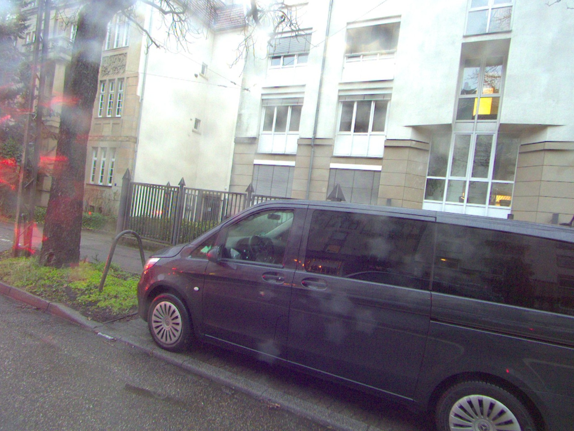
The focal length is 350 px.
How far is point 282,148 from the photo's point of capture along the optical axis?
16.2 m

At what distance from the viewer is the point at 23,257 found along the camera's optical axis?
6.76m

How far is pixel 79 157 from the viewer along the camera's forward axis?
21.4ft

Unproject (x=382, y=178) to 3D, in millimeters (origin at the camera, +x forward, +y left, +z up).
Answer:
(13871, -3736, 1368)

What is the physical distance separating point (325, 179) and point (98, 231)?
1082 centimetres

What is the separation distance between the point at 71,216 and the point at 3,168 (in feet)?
37.4

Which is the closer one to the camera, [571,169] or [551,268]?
[551,268]

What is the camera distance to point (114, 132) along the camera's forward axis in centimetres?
2108

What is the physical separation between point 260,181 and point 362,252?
44.5 ft

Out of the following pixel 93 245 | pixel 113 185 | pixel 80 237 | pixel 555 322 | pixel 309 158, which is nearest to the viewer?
pixel 555 322

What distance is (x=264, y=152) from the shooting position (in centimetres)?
1654

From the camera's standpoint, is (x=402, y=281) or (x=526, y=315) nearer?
(x=526, y=315)

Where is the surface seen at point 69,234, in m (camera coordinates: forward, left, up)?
(6.44, 4.00, -0.33)

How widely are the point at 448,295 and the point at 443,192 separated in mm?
12569

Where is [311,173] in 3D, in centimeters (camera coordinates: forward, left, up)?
(1517, -104, 170)

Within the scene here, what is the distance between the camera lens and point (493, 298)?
2.73 m

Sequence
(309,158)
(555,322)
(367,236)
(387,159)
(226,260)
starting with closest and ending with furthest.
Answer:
(555,322) < (367,236) < (226,260) < (387,159) < (309,158)

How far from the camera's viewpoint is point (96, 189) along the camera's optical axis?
65.2 feet

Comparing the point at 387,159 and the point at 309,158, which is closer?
the point at 387,159

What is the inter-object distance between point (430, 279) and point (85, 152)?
649 centimetres

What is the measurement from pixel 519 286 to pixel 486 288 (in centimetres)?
21

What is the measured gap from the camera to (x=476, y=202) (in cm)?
1498

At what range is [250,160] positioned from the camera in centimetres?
1661
